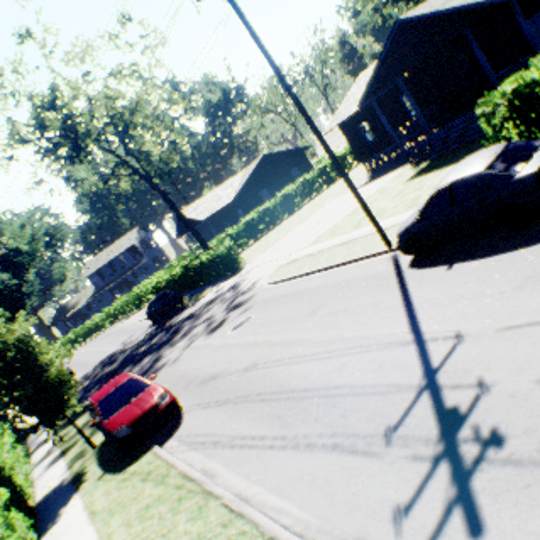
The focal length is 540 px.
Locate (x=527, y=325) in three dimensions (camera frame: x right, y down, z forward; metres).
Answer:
(3.88, 0.84, 7.82)

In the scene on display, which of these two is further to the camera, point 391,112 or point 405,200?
point 391,112

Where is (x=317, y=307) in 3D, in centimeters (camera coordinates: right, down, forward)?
(150, 114, 1639)

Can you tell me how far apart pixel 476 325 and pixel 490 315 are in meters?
0.29

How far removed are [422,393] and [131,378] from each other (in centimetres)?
1055

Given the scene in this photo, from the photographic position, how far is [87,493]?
46.0 ft

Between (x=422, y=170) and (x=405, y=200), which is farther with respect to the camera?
(x=422, y=170)

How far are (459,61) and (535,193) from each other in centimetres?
2704

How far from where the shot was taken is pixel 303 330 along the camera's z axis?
15.1 metres

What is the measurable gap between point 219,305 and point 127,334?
21884mm

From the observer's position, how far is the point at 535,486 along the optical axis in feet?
16.8

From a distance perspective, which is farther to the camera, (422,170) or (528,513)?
(422,170)

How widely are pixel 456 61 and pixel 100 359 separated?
33566 millimetres

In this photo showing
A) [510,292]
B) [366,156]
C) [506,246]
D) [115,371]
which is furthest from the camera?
[366,156]

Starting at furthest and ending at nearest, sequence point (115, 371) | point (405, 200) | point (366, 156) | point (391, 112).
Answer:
point (366, 156) > point (391, 112) > point (115, 371) > point (405, 200)

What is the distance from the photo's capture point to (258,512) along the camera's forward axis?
7.86 m

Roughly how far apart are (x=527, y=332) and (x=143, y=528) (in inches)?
295

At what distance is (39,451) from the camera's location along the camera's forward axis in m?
23.7

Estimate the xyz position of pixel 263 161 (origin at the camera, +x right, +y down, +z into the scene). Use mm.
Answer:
(-531, -12334, 62518)

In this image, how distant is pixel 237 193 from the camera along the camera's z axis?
6001 centimetres

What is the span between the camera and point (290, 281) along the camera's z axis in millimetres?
22915

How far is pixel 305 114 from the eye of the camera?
1607 cm

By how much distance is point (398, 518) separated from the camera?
236 inches
